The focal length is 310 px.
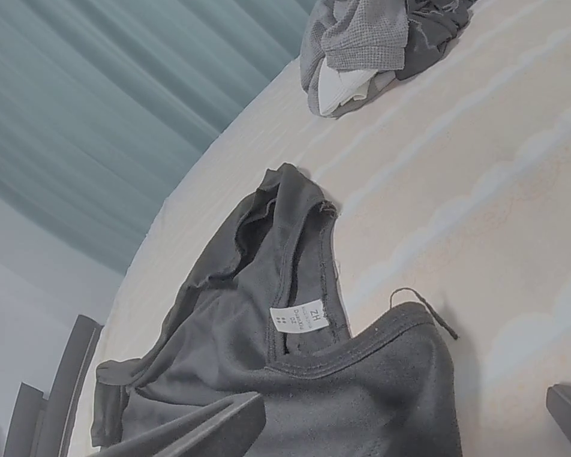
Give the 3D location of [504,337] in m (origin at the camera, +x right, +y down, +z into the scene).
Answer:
(0.076, 0.041, 0.088)

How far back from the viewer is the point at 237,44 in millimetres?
1457

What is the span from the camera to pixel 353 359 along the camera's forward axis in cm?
11.4

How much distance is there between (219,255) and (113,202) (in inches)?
86.48

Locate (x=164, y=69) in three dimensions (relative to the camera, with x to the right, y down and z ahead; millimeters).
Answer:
(-672, -805, 1571)

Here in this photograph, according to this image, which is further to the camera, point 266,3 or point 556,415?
point 266,3

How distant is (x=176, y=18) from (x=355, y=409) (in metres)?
1.773

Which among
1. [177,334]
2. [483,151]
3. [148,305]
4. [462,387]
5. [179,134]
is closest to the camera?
[462,387]

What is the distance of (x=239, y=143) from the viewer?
817 millimetres

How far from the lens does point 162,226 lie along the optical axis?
1126 mm

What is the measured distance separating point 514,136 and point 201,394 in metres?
0.294

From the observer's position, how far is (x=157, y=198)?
2139 mm

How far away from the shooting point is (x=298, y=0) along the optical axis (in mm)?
1281

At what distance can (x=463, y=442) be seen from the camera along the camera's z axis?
81 mm

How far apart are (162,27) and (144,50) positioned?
159 mm

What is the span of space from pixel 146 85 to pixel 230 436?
1.910 metres

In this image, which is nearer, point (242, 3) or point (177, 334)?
point (177, 334)

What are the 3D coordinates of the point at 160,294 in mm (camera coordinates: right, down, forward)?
(-233, 116, 581)

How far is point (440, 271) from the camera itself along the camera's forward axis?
130mm

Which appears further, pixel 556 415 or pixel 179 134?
pixel 179 134

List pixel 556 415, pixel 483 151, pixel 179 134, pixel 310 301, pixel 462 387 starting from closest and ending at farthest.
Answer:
pixel 556 415
pixel 462 387
pixel 483 151
pixel 310 301
pixel 179 134

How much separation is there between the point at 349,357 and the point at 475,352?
0.162ft

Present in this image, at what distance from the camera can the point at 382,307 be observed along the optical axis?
0.485 ft
